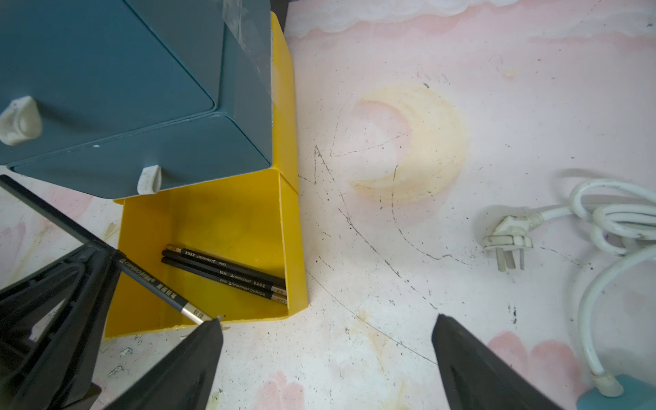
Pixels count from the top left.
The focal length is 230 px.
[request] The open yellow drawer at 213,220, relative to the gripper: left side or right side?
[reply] Left.
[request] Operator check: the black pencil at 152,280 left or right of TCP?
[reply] Left, no doubt.
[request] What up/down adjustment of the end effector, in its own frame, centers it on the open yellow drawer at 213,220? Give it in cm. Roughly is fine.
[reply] It's 6 cm down.
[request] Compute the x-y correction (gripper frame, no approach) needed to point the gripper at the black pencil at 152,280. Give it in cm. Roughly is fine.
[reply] Move 11 cm left and 2 cm down.
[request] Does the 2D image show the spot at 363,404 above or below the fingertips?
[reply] The spot at 363,404 appears below the fingertips in the 2D image.
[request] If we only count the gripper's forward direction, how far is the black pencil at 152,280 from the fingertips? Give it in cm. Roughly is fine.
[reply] Looks like 5 cm.
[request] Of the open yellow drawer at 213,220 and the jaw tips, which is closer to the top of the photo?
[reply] The open yellow drawer at 213,220 is closer to the top edge than the jaw tips.
